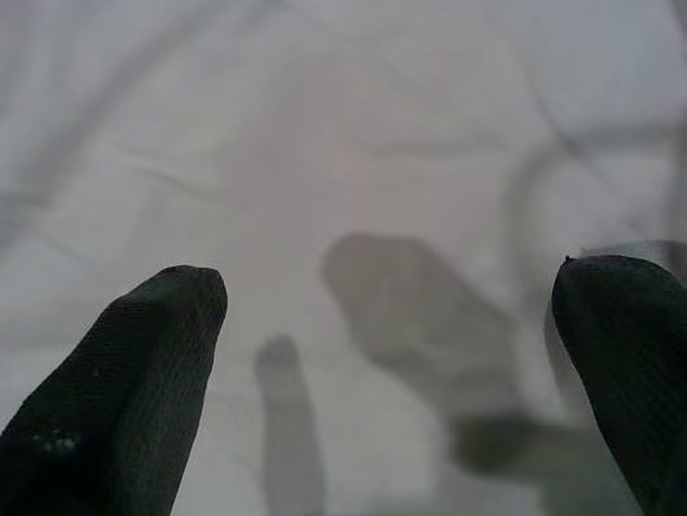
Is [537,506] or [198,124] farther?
[198,124]

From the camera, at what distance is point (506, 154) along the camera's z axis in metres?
0.111

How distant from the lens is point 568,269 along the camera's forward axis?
99mm

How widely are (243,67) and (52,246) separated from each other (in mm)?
100

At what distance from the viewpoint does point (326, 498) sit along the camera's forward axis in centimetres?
13.6

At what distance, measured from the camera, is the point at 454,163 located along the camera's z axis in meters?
0.118

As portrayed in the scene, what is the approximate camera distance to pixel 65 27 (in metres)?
0.184

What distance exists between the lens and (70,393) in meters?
0.063

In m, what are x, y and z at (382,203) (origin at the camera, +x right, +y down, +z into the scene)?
(0.010, -0.013, 0.128)

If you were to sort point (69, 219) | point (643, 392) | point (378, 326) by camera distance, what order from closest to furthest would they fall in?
point (643, 392) < point (378, 326) < point (69, 219)

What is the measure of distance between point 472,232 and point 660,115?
42 millimetres

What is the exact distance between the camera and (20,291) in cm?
19.9

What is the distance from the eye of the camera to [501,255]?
112 millimetres

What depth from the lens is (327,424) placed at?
0.136 meters

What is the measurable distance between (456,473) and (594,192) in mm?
68

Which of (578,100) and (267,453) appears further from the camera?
(267,453)

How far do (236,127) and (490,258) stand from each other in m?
0.082

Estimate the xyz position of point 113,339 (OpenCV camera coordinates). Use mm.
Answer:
(-31, 11, 71)

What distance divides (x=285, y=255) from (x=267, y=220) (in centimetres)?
1.1

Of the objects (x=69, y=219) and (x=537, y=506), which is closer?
(x=537, y=506)

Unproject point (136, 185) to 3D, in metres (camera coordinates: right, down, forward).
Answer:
(-0.066, -0.023, 0.168)

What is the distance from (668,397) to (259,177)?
0.361ft

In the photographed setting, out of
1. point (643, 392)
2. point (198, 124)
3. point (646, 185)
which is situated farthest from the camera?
point (198, 124)
